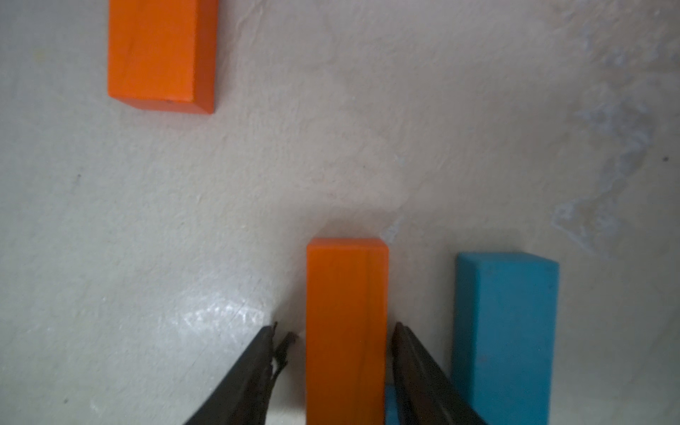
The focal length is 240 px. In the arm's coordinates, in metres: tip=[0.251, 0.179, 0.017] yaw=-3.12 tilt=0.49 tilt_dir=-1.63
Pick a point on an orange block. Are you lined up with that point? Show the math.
Orange block: at (345, 263)
Spot straight below the gripper: (337, 347)
Offset right in the picture ≈ 0.002 m
Offset up in the picture ≈ 0.034 m
Picture right, in the arm's axes = (cos(yaw), sin(yaw)) = (cos(-3.12), sin(-3.12)) = (-1.000, -0.022)
Picture up, in the arm's axes = (-sin(yaw), cos(yaw)) = (0.022, -1.000)
Move = offset right * picture right + offset up * picture up = 0.002 * (-1.000, -0.022) + 0.034 * (0.022, -1.000) = (-0.001, -0.034) m
Target = tip + move = (0.251, 0.179) + (-0.001, -0.034) = (0.250, 0.145) m
Distance to move = sqrt((-0.001)^2 + (-0.034)^2) = 0.034 m
Lined up (within 0.02 m)? 0.034 >= 0.02, so no
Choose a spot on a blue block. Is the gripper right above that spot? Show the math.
Blue block: at (506, 285)
Spot straight below the gripper: (337, 347)
Offset right in the picture ≈ 0.059 m
Offset up in the picture ≈ 0.026 m
Picture right, in the arm's axes = (cos(yaw), sin(yaw)) = (cos(-3.12), sin(-3.12)) = (-1.000, -0.022)
Picture up, in the arm's axes = (-sin(yaw), cos(yaw)) = (0.022, -1.000)
Move = offset right * picture right + offset up * picture up = 0.059 * (-1.000, -0.022) + 0.026 * (0.022, -1.000) = (-0.058, -0.027) m
Target = tip + move = (0.251, 0.179) + (-0.058, -0.027) = (0.193, 0.152) m
Distance to move = sqrt((-0.058)^2 + (-0.027)^2) = 0.064 m
Lined up (within 0.02 m)? 0.064 >= 0.02, so no
